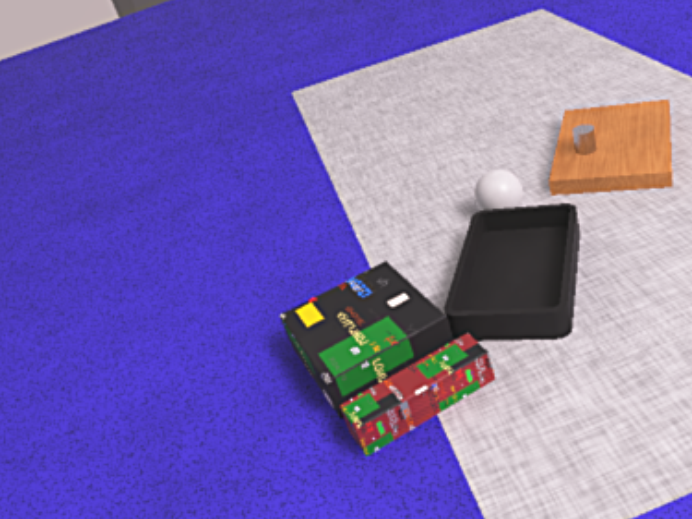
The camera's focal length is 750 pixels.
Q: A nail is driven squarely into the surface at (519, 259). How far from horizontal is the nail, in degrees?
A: Approx. 90 deg
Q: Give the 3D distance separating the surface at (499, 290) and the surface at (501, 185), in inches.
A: Approx. 3 inches
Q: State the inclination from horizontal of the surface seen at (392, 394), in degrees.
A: Approx. 1 deg
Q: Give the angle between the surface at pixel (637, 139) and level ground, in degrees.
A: Approx. 0 deg
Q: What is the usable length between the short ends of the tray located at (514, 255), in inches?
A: Approx. 4 inches
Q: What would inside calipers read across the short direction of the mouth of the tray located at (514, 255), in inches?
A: Approx. 2 inches
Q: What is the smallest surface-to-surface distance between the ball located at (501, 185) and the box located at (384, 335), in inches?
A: Approx. 3 inches
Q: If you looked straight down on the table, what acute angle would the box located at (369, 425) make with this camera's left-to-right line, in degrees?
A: Approx. 24 deg
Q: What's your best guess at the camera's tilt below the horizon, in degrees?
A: Approx. 31 deg
